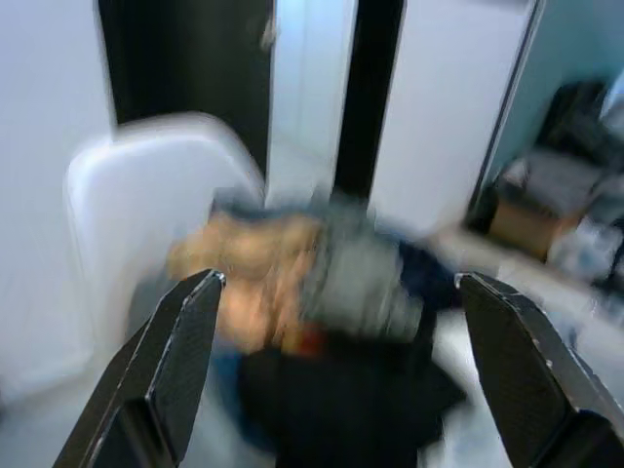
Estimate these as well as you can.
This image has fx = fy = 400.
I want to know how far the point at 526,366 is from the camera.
approximately 78 millimeters
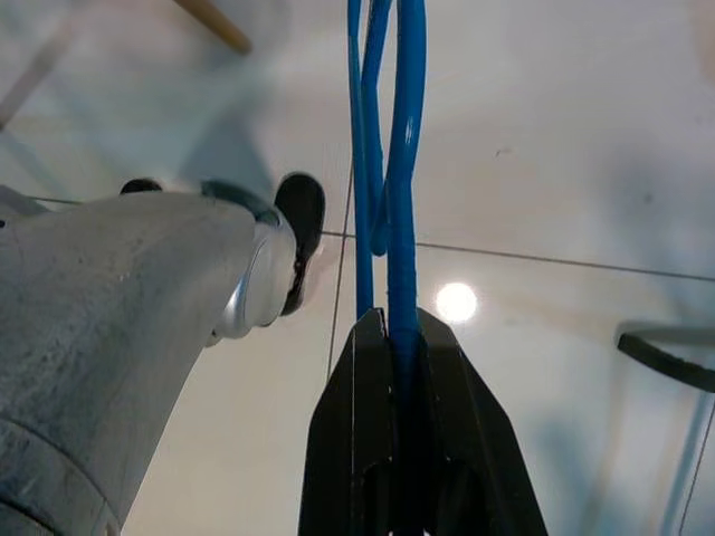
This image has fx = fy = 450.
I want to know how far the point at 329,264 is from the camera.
approximately 623 millimeters
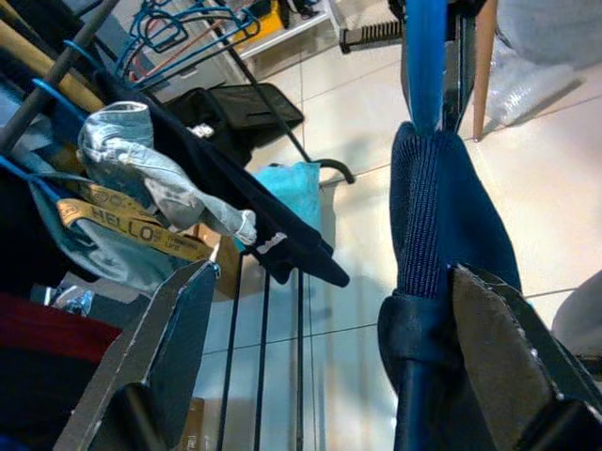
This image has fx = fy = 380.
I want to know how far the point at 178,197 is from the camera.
approximately 504 millimeters
